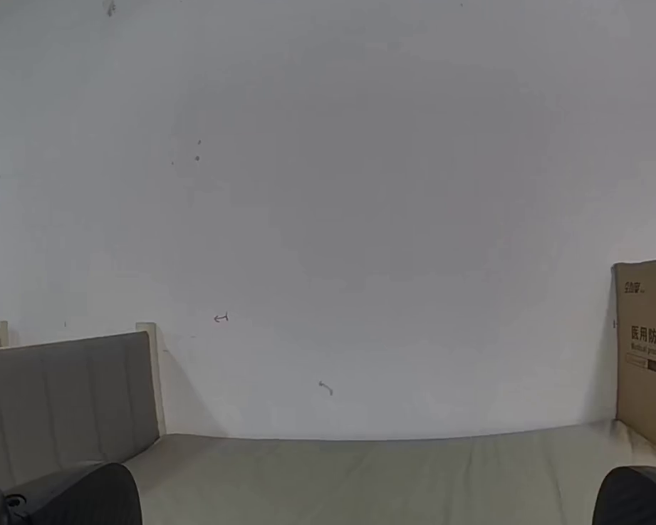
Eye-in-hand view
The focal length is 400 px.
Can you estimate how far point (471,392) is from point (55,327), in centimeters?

157 cm.

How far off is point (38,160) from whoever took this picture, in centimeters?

149 cm.

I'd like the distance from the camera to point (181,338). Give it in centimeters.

130 cm.

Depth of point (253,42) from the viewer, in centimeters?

134 cm.

